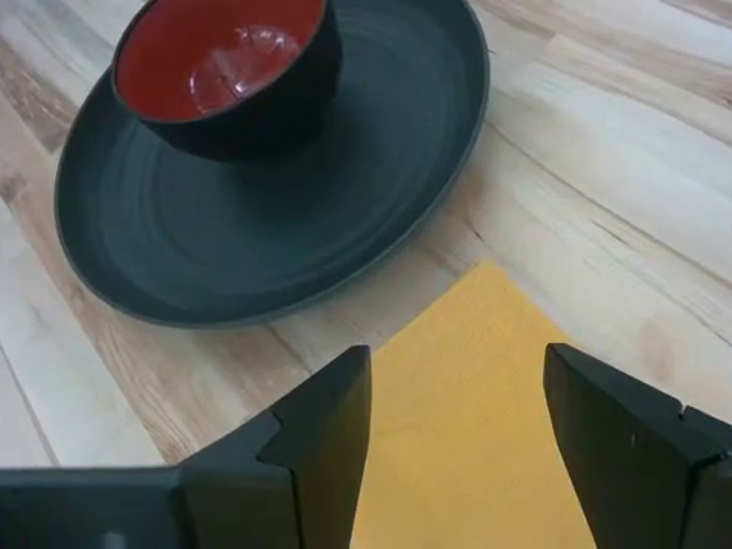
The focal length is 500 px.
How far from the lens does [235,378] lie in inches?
9.71

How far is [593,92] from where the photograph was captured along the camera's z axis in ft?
0.814

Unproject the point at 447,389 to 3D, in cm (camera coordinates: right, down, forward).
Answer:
(3.3, 4.6, 19.5)

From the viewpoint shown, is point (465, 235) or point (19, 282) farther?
point (19, 282)

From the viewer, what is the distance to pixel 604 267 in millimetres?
210

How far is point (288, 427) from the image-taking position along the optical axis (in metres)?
0.068

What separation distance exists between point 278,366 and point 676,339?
0.176m

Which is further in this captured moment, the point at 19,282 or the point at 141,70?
the point at 19,282

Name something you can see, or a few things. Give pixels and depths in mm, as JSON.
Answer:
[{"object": "yellow napkin", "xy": [471, 398], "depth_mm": 191}]

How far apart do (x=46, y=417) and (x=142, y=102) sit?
0.171 metres

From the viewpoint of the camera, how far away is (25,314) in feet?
1.018

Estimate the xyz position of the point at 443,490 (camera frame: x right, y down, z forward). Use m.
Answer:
(0.029, 0.080, 0.182)

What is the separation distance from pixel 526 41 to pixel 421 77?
0.211 ft

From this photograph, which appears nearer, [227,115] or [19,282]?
[227,115]

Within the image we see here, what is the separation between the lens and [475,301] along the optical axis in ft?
0.686

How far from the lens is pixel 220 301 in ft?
0.833

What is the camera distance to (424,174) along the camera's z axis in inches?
9.92

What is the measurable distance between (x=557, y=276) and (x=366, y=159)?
119mm
